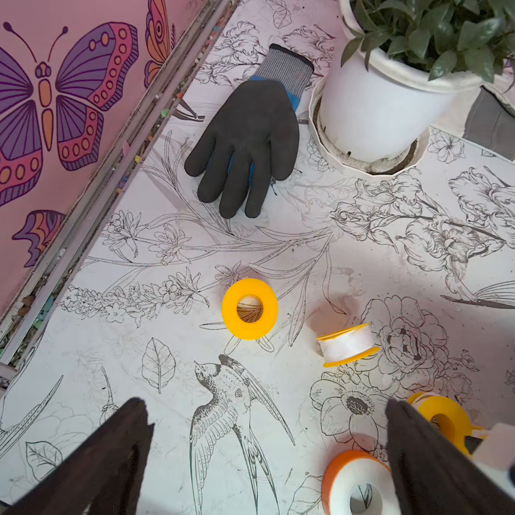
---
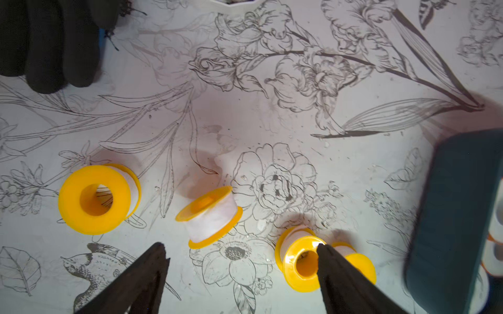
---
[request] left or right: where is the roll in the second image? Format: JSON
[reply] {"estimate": "left"}
